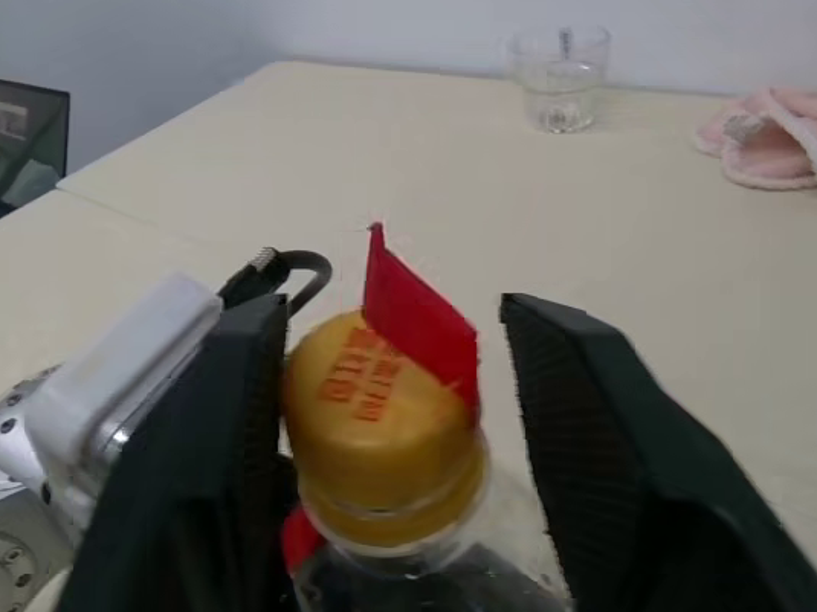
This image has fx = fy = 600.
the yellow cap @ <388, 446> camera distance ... 8.0 centimeters
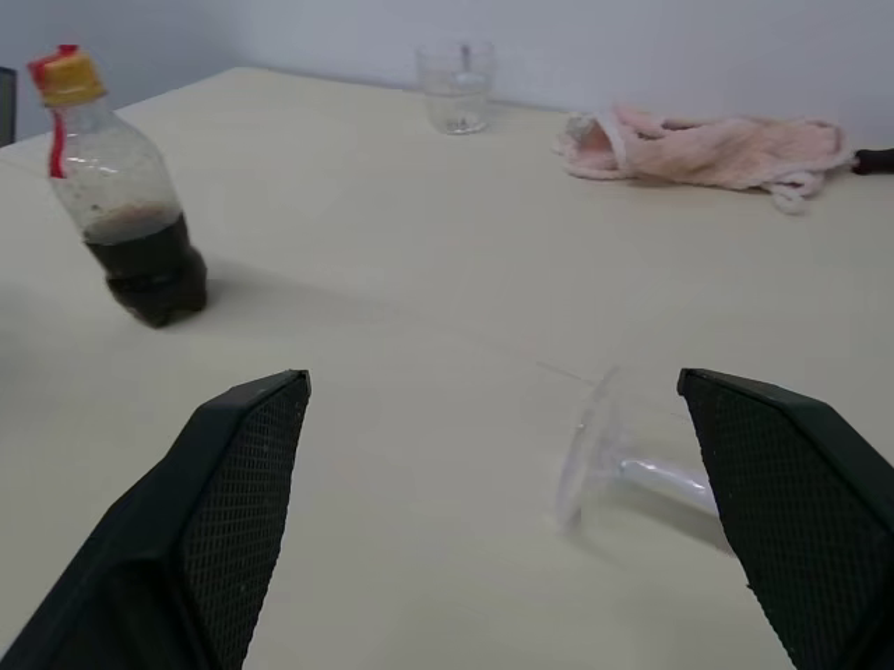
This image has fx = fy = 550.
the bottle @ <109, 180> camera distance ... 31.1 centimeters
